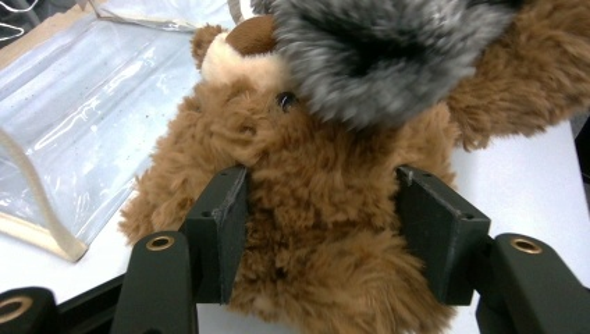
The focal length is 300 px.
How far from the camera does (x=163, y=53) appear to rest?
30.7 centimetres

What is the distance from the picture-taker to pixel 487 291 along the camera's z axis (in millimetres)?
66

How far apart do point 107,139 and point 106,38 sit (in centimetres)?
15.6

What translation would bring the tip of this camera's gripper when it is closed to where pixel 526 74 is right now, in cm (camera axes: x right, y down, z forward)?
(8.8, -4.6, 1.2)

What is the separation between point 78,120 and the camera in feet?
0.840

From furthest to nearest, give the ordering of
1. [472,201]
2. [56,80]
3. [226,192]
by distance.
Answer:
1. [56,80]
2. [472,201]
3. [226,192]

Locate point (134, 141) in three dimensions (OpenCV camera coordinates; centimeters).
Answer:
(-12.8, -2.1, 24.0)

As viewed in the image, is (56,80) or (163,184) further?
(56,80)

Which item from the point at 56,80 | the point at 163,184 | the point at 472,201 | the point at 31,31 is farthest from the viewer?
the point at 31,31

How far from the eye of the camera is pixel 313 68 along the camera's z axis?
0.328ft

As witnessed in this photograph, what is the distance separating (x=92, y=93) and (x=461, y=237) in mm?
316

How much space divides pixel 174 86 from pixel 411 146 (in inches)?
9.55

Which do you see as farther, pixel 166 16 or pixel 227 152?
pixel 166 16

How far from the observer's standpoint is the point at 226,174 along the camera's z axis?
0.291 feet

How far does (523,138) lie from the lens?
222mm

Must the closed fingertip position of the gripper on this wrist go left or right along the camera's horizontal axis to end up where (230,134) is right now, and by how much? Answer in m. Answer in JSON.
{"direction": "left", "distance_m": 0.029}

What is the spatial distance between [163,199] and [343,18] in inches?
3.23

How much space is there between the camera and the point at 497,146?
21.9 cm

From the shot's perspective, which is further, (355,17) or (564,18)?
(564,18)

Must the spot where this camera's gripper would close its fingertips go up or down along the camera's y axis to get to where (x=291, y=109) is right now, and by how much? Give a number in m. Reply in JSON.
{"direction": "up", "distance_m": 0.025}

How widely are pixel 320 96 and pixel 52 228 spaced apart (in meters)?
0.169

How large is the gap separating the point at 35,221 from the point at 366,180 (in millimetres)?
226

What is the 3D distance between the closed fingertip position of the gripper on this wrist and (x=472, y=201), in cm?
13.4

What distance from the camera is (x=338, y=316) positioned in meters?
0.084

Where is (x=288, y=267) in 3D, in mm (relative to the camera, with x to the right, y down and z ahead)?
(-2, 30, 89)

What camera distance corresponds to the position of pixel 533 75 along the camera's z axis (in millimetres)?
125

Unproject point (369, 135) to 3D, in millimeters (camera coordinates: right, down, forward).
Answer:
(23, -10, 92)
